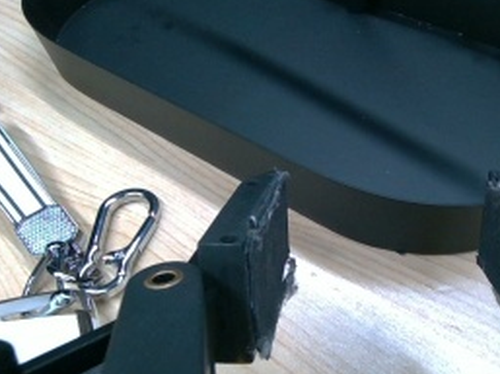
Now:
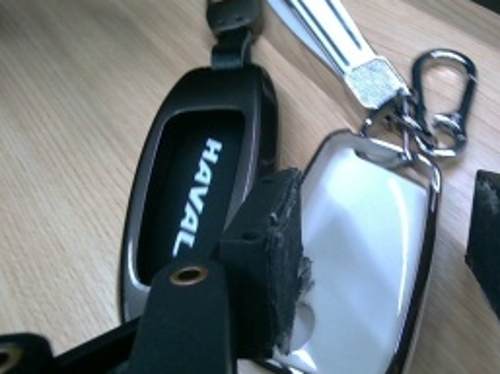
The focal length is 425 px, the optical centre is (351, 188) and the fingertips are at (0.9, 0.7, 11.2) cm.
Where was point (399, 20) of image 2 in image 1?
[107, 166]
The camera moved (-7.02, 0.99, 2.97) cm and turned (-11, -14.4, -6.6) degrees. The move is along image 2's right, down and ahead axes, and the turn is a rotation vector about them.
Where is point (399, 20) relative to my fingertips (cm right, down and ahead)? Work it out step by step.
Match in image 1: (107, 166)
Lens distortion: small
With the camera's turn undone = (107, 166) rotated by (11, 14.4, 6.6) degrees = (236, 68)
Disparity in x = 236 − 399 = -163 px
Pixels from centre = 236 − 351 = -115 px
Depth = (focal length × move right − pixels from centre × move ahead) / disparity = (425 × (-7.02) − (-115) × 2.97) / (-163) = (-2983.5 − (-341.55)) / (-163) = -2641.95 / (-163) = 16.2 cm
Right of the camera = (x − centre x) × depth / focal length = (399 − 351) × 16.2 / 425 = 1.8 cm
Down from the camera = (y − centre y) × depth / focal length = (20 − 188) × 16.2 / 425 = -6.4 cm
From the fingertips = (right, down, depth) − fingertips = (1.8, -6.4, 16.2) − (0.9, 0.7, 11.2) = (0.9, -7.1, 5.0) cm
Between the fingers? no
